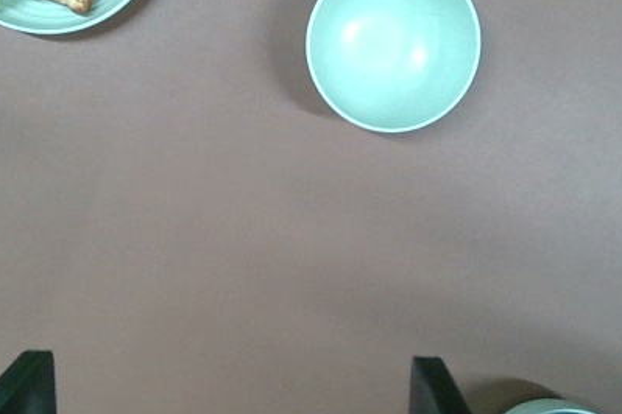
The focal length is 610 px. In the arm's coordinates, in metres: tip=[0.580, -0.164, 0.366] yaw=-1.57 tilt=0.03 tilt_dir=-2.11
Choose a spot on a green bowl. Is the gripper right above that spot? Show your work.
Green bowl: pixel (393, 44)
Spot straight below the gripper: (250, 189)
Error right in the picture: about 0.122 m
Error up in the picture: about 0.123 m
Picture right, in the arm's axes = (cos(yaw), sin(yaw)) = (cos(-1.57), sin(-1.57)) = (0.001, -1.000)
Picture up, in the arm's axes = (-sin(yaw), cos(yaw)) = (1.000, 0.001)
Move = error right * picture right + error up * picture up = 0.122 * (0.001, -1.000) + 0.123 * (1.000, 0.001) = (0.123, -0.122) m
New position = tip + move = (0.580, -0.164) + (0.123, -0.122) = (0.703, -0.286) m
Distance to move = sqrt(0.123^2 + (-0.122)^2) = 0.173 m
Lined up (within 0.02 m)? 0.173 >= 0.02, so no
